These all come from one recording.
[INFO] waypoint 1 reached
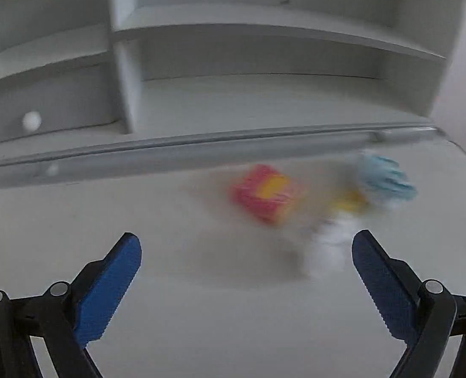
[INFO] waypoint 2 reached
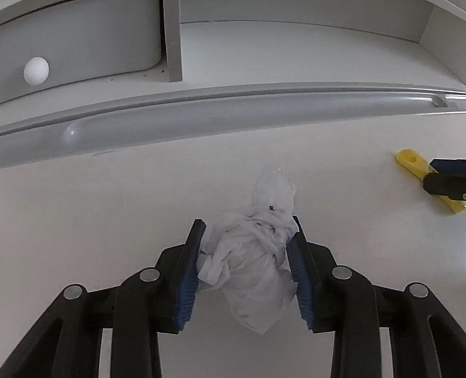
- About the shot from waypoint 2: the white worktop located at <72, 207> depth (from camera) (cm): 13.5
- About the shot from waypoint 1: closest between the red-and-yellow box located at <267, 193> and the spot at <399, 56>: red-and-yellow box located at <267, 193>
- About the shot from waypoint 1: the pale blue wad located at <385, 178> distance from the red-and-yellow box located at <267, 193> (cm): 11.3
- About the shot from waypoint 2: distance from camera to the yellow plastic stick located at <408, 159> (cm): 17.0
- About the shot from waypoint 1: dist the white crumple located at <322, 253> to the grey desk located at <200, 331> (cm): 10.0
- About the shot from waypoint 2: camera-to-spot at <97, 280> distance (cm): 11.3
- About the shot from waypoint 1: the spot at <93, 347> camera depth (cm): 13.9
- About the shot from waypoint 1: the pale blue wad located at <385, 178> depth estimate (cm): 21.3
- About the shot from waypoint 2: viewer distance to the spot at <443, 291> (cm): 11.4
